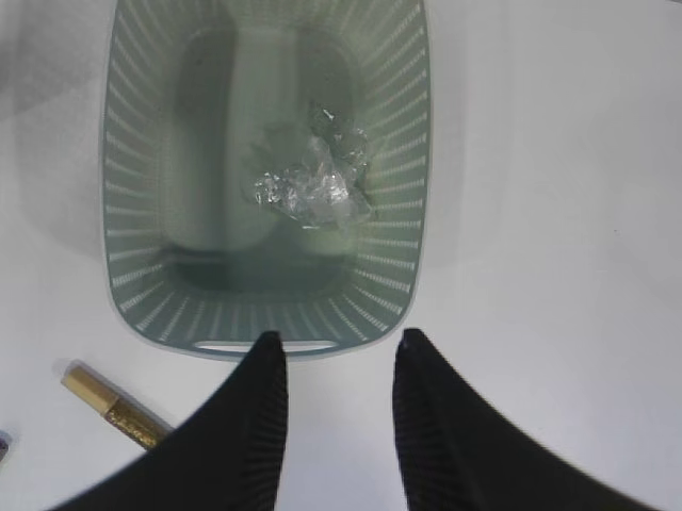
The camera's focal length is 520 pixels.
Would you say the point at <541, 151> lies more than 50cm from where the camera is?
Answer:
no
Would you say the point at <23, 450> lies more than 60cm from where the camera is?
Answer:
no
Would you say the point at <542, 286> lies more than 60cm from where the camera is?
Answer:
no
Would you say the point at <353, 99> lies more than 20cm from where the camera is?
Answer:
yes
Would you say the point at <645, 283> lies more than 80cm from where the camera is?
Answer:
no
Would you say the point at <652, 126> lies more than 60cm from where the camera is?
Answer:
no
How far into the scene is the point at <31, 406>, counting from the camera? In centimeters, please.
Answer:
31.2cm
How far is the point at <541, 151> from the point at <645, 283>? In centimeters, please.
Answer:
13.1cm
